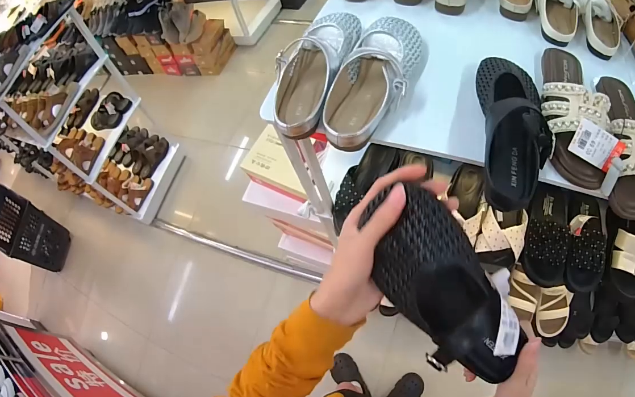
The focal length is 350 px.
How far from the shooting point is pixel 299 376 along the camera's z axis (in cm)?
33.8

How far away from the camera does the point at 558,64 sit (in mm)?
403

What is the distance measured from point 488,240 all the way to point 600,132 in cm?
33.0

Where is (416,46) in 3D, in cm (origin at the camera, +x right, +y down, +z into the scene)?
(13.2, -21.6, 44.5)

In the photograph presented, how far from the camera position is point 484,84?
0.386 metres

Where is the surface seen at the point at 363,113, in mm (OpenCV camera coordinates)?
(54, -105, 419)

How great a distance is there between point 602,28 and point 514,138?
393mm

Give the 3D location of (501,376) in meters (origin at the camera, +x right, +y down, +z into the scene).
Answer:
(0.177, 0.178, 0.279)

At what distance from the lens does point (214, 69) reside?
229.8 centimetres

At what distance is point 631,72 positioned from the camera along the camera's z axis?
15.69 inches

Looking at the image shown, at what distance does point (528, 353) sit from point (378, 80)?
370 millimetres

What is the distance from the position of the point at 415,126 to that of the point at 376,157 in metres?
0.315

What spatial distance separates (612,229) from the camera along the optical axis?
56.2cm

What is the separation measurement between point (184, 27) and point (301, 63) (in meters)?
2.019

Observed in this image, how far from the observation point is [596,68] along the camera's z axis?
413 mm

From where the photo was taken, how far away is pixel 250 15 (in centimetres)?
228.7

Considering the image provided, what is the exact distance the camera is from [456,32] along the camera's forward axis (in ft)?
1.568

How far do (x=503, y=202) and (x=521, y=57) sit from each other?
0.902 ft
